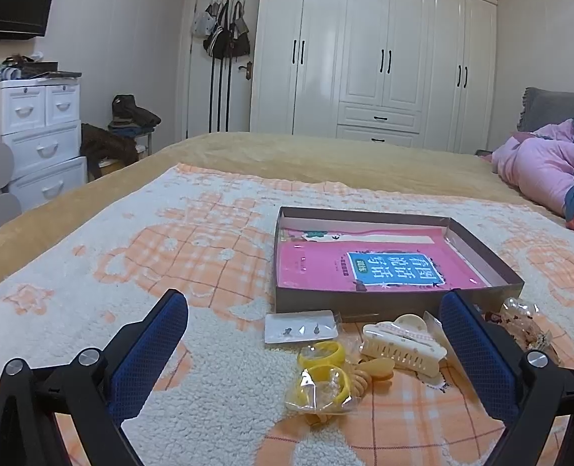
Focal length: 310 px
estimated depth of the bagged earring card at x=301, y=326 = 10.7 inches
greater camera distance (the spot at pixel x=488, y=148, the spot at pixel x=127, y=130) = the spot at pixel x=488, y=148
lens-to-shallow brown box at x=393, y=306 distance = 11.4 inches
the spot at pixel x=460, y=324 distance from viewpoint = 3.5 inches
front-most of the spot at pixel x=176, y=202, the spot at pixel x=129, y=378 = the spot at pixel x=129, y=378
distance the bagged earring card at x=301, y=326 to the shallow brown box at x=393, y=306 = 3.8 inches
